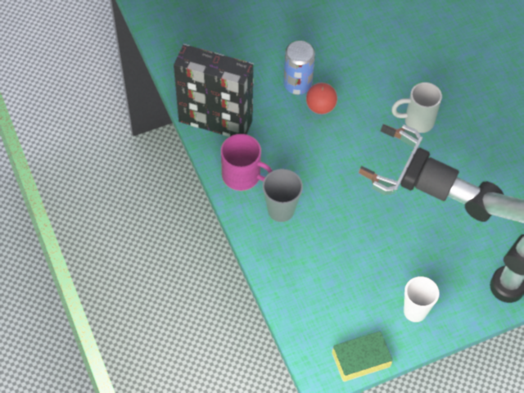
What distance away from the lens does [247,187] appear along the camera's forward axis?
2.338m

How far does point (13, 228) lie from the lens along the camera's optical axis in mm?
3011

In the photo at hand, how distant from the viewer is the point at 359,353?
6.972 feet

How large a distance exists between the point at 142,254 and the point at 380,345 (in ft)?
3.360

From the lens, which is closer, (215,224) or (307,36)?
(307,36)

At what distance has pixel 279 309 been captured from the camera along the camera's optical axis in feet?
7.242

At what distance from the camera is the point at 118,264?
2962 mm

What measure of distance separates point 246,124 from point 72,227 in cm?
85.1

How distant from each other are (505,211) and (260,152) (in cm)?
53.3

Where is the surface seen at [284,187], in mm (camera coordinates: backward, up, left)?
(-2299, 20, -48)

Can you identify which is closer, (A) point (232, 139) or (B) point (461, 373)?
(A) point (232, 139)

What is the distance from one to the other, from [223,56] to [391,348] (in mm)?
694

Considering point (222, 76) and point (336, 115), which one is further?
point (336, 115)

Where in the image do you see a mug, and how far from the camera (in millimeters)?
(241, 162), 2377 millimeters

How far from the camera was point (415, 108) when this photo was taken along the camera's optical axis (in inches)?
92.96

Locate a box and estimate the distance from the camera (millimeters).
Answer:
(214, 91), 2279 millimeters

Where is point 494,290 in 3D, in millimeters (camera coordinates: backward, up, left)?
(-2210, -192, -477)

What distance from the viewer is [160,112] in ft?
10.252

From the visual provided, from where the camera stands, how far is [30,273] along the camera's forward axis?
2943mm
